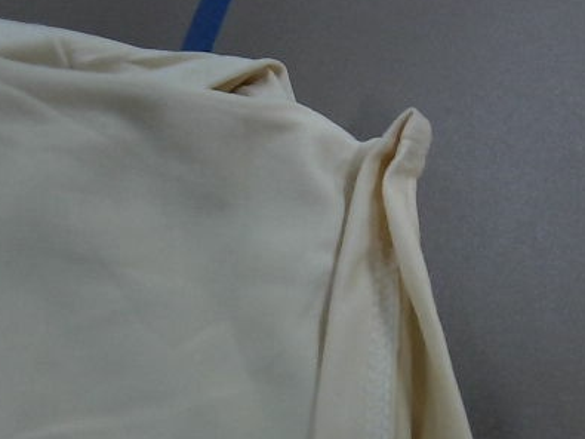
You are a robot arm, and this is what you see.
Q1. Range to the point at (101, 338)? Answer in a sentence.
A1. The camera is separated from the point at (101, 338) by 7.6 inches.

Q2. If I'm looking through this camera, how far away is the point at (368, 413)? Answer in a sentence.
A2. From where the picture was taken, the point at (368, 413) is about 7.3 inches away.

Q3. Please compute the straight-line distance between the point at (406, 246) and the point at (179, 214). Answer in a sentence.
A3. The point at (406, 246) and the point at (179, 214) are 2.7 inches apart.

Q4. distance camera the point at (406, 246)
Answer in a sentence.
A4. The camera's distance to the point at (406, 246) comes out to 7.8 inches.

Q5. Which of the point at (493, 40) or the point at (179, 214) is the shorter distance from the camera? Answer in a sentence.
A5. Of the point at (493, 40) and the point at (179, 214), the camera is closer to the point at (179, 214).

